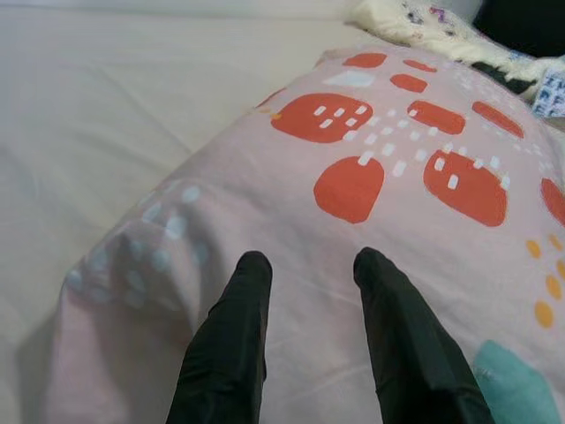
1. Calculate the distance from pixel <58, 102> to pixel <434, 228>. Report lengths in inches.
Straight line: 18.2 inches.
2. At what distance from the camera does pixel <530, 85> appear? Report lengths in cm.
Pixel <530, 85> sits about 94.4 centimeters away.
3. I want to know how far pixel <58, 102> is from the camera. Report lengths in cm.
It's roughly 45.1 centimeters from the lens.
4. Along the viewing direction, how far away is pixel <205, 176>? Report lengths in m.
I'd say 0.232 meters.
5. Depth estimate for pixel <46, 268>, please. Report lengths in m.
Roughly 0.294 meters from the viewpoint.
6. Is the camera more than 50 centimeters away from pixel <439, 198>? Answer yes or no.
no
